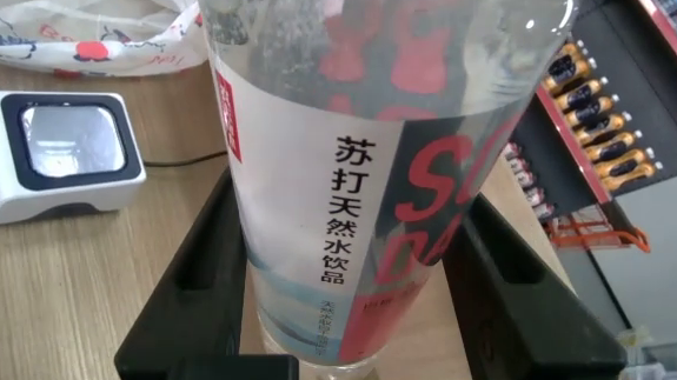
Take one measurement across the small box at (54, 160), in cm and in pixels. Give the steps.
True size ≈ 10.3 cm
Opposite edges: (47, 93), (61, 216)
Size in pixels = √((61 - 47)² + (216 - 93)²) = 124 px
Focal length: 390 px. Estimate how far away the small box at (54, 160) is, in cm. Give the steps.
Distance = focal length · true size / size in pixels = 390 · 10.3 / 124 = 32.4 cm
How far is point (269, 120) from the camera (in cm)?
6.0
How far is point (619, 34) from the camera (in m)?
1.099
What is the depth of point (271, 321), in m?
0.114
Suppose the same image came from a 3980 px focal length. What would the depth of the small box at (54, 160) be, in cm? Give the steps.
Distance = focal length · true size / size in pixels = 3980 · 10.3 / 124 = 330.6 cm
